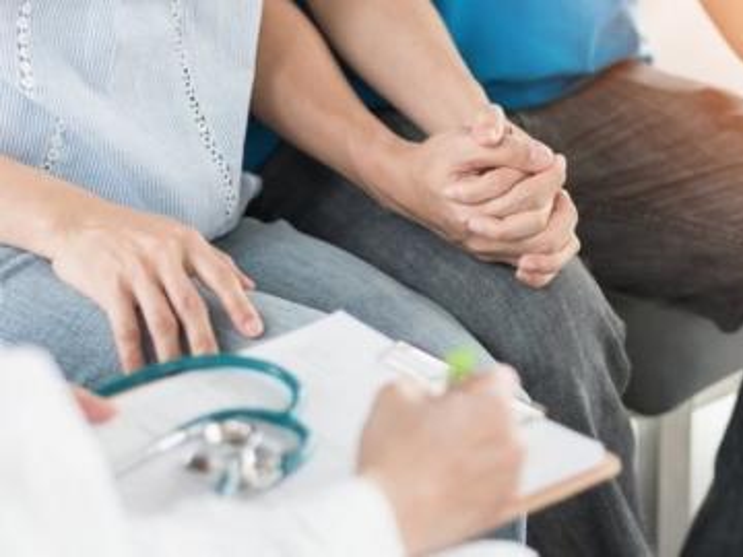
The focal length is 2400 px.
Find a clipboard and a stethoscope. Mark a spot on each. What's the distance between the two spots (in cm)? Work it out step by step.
Clipboard: pixel (329, 419), depth ≈ 157.1 cm
Stethoscope: pixel (228, 428), depth ≈ 152.2 cm
Gap in the image plane ≈ 6.1 cm
Depth gap = 157.1 - 152.2 = 4.9 cm
Distance = √(gap in the image plane² + depth gap²) = √(6.1² + 4.9²) = 7.8 cm
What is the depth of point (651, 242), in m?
2.177
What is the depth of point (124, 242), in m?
1.749
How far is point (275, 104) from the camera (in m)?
2.105
